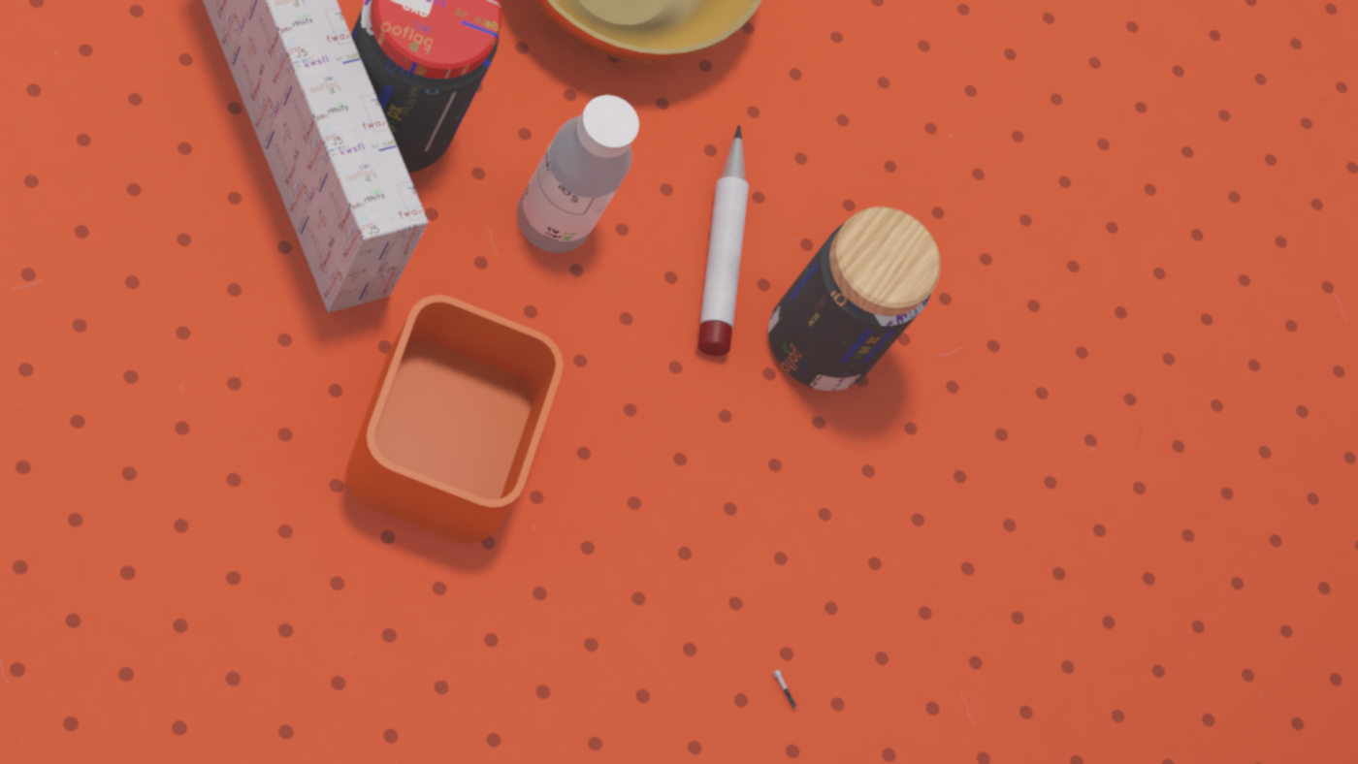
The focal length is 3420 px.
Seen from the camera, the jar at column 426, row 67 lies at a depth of 1.8 m.
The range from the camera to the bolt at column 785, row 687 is 1.8 m.
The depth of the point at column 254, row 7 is 1.8 m.
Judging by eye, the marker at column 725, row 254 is 1.9 m from the camera.
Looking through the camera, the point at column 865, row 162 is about 2.0 m away.
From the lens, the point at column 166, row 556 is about 1.7 m away.
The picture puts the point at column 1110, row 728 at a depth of 1.9 m.
